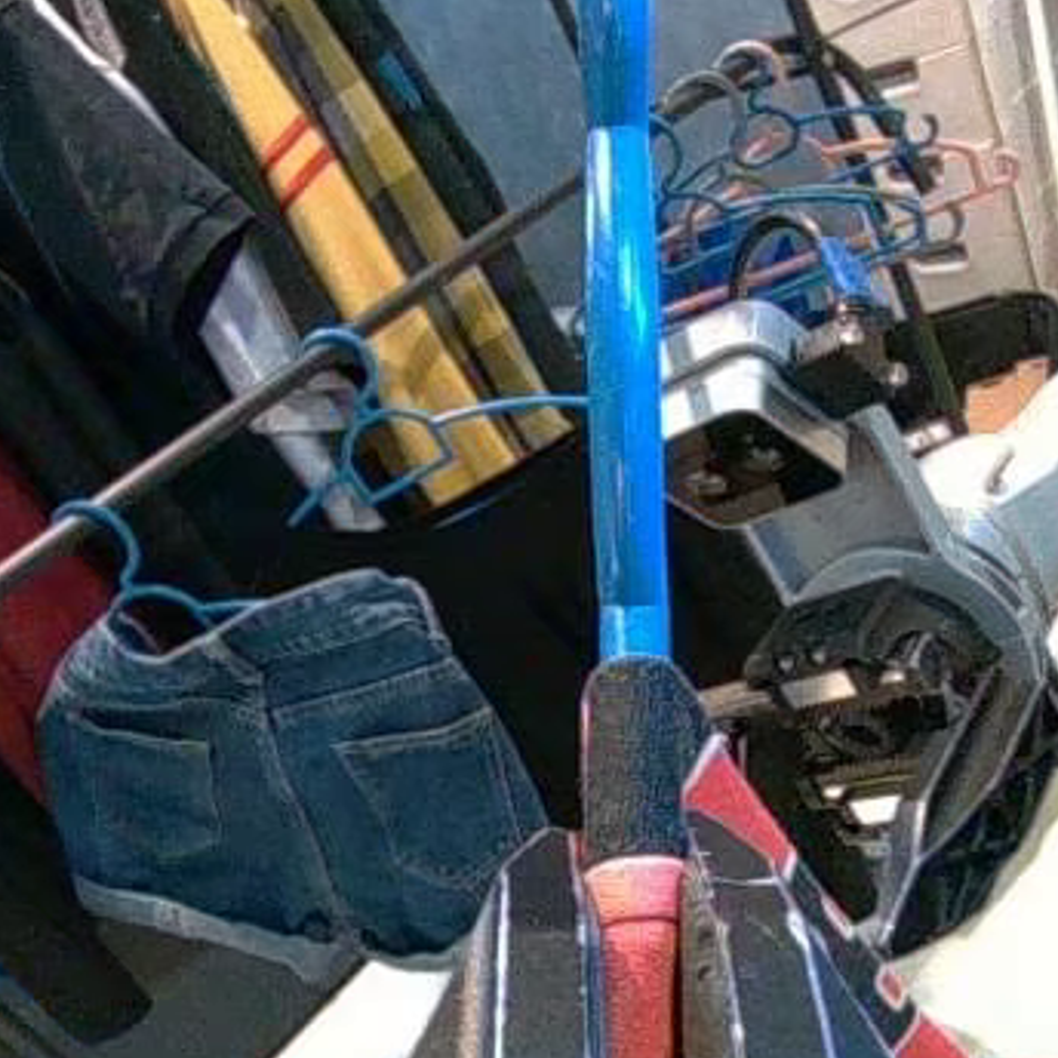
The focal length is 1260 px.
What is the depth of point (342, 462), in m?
0.913
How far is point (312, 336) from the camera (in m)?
0.876
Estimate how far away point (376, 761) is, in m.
0.845
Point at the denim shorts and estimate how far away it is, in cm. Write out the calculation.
Position in the image: (296, 788)
Endpoints: (59, 829), (512, 742)
Apparent span = √((512 - 59)² + (829 - 742)²) = 461 px
Real span ≈ 32.5 cm
Distance from the camera = focal length · real span / apparent span = 1260 · 32.5 / 461 = 88.8 cm
